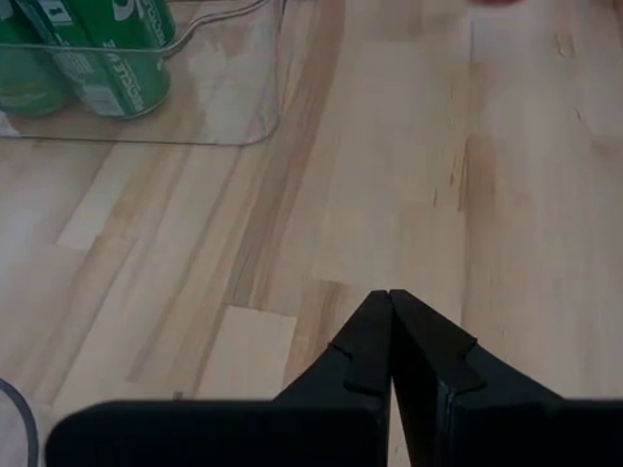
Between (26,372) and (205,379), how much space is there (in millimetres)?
96

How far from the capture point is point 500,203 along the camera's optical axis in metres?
0.277

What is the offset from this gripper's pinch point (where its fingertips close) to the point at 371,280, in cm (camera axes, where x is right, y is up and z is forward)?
(1.8, -0.8, 14.4)

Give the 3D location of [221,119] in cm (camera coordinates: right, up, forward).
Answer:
(-6.8, 8.6, 32.7)

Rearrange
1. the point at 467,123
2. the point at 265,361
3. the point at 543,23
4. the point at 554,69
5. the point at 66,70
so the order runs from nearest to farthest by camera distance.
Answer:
the point at 265,361 < the point at 66,70 < the point at 467,123 < the point at 554,69 < the point at 543,23

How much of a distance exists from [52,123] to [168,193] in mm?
107

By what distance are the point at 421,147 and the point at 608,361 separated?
18.1 centimetres

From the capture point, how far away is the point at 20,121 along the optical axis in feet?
1.044

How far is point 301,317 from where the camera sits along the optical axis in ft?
0.796

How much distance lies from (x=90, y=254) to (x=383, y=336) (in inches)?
9.69

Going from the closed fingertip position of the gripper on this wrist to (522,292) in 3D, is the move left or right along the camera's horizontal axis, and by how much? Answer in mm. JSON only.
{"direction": "right", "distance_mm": 108}

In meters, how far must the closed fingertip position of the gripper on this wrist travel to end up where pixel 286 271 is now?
0.154

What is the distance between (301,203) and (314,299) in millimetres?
70

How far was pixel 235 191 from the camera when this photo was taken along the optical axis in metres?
0.292

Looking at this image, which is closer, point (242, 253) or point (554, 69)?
point (242, 253)

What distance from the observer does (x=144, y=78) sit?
303mm

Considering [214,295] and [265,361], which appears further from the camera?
[214,295]

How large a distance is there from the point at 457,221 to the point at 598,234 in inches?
3.67

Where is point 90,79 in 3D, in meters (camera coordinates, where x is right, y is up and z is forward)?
(-0.144, 0.101, 0.287)

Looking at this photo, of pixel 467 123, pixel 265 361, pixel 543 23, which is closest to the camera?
pixel 265 361

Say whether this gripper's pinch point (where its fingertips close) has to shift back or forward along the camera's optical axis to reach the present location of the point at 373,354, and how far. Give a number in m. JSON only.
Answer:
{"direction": "back", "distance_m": 0.039}

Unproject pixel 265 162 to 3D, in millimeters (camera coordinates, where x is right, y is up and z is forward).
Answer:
(-32, 50, 304)

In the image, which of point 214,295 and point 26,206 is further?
point 26,206

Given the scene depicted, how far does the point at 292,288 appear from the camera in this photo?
25.2 centimetres

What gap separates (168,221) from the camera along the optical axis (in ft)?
0.925

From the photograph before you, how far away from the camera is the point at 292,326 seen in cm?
24.0

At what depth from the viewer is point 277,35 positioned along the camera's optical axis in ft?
1.246
